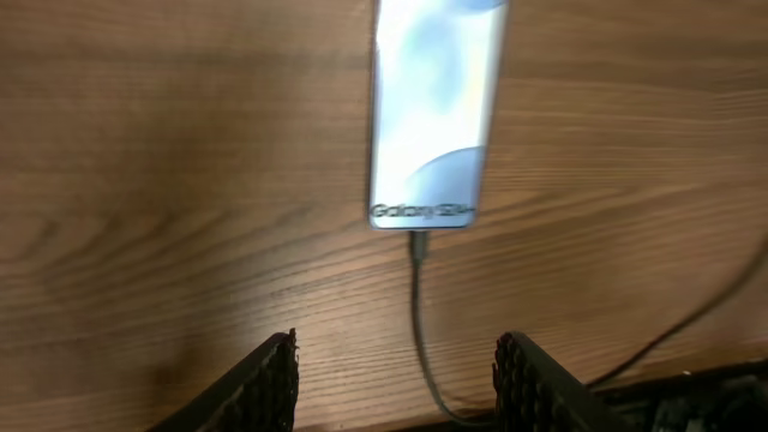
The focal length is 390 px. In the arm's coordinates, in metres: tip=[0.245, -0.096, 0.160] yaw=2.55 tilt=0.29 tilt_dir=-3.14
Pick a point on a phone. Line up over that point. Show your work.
Phone: at (438, 35)
Where the gripper would land: (320, 195)
Error right in the image ~ 0.070 m
Error up in the image ~ 0.095 m
Image right, in the arm's axes = (cos(yaw), sin(yaw)) = (cos(2.55), sin(2.55)) = (-0.830, 0.558)
Image up, in the arm's axes = (-sin(yaw), cos(yaw)) = (-0.558, -0.830)
Move = error right * image right + error up * image up = 0.070 * (-0.830, 0.558) + 0.095 * (-0.558, -0.830) = (-0.111, -0.040) m
Target = tip + move = (0.245, -0.096) + (-0.111, -0.040) = (0.134, -0.136) m
Length of the move = sqrt((-0.111)**2 + (-0.040)**2) = 0.118 m
Lined up before the move (within 0.02 m)? 0.118 >= 0.02, so no
